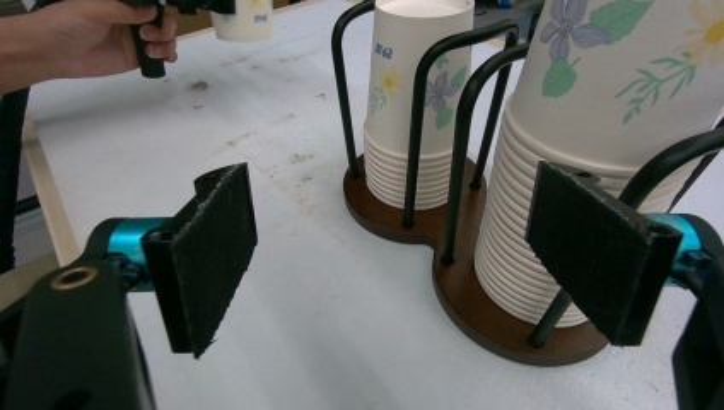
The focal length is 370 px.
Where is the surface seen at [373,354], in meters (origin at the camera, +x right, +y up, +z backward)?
(0.006, -0.080, -0.198)

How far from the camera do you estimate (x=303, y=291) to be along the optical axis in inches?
9.00

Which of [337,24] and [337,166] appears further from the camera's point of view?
[337,166]

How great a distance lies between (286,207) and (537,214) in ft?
0.678

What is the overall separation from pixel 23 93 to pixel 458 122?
42.6 centimetres

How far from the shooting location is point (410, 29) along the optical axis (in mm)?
185

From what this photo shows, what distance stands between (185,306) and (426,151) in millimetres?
180

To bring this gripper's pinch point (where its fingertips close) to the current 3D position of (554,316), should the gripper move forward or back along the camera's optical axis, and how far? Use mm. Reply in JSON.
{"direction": "forward", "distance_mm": 54}

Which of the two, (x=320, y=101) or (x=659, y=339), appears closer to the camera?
(x=659, y=339)

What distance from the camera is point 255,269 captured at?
24.3cm

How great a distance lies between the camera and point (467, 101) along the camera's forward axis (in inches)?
6.03

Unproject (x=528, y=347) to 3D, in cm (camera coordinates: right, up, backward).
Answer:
(8.4, -7.2, -18.6)

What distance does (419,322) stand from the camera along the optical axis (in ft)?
0.689

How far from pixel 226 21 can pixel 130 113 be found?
0.530ft

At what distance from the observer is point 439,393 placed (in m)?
0.182

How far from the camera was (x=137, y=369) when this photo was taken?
0.048 meters

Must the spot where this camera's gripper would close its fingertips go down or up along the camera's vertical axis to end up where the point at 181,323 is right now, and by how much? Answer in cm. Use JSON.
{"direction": "down", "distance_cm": 1.7}

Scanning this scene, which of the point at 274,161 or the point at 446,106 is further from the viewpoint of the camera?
the point at 274,161

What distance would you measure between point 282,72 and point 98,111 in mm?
211

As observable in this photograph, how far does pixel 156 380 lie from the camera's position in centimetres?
19.3

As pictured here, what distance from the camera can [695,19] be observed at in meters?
0.097

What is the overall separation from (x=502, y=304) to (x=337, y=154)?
0.191m

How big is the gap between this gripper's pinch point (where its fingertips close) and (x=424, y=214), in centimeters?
14.7

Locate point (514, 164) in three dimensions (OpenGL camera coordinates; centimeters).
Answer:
(6.3, 1.6, -15.3)

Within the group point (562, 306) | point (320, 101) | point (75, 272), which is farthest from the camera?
point (320, 101)

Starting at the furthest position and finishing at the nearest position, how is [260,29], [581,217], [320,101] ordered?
[320,101]
[260,29]
[581,217]

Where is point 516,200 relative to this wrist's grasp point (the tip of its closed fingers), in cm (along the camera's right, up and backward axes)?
(5.8, 0.8, -4.7)
